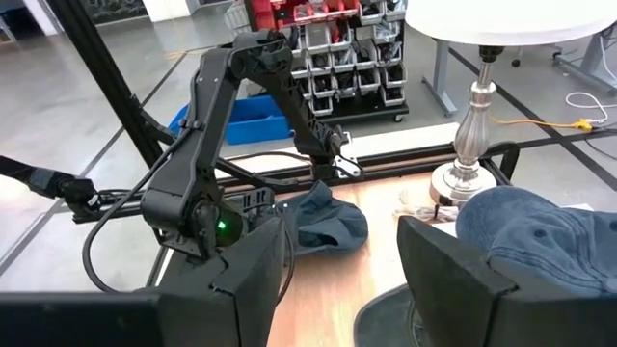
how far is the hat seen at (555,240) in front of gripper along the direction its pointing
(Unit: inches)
6.0

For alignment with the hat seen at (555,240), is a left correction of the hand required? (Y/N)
N.

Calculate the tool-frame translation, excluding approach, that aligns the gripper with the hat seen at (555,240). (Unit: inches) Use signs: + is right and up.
[8.6, -4.0]

